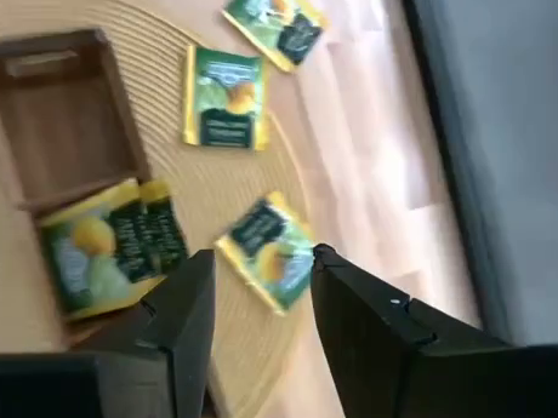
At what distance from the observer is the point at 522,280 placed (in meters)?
0.45

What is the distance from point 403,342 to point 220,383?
9.99 inches

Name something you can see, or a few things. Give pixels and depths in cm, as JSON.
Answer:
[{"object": "tray", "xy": [46, 103], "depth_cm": 23.8}]

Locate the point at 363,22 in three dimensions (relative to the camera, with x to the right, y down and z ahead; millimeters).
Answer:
(77, -173, 371)

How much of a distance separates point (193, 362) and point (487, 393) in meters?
0.05

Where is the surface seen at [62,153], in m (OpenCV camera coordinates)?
(-0.141, -0.036, 0.242)

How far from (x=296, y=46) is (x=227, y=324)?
233mm

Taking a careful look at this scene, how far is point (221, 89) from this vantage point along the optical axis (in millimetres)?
297

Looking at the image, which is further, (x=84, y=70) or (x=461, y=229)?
(x=461, y=229)

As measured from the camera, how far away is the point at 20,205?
194 mm

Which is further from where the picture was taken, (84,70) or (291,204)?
(291,204)

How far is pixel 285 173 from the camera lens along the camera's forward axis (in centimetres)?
32.1

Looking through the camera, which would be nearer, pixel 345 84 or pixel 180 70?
pixel 180 70

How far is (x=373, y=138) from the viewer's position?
0.36 metres

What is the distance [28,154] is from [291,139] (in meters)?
0.20

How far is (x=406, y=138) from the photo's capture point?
383mm

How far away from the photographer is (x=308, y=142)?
33.4 cm

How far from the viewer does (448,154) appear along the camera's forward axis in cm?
39.3
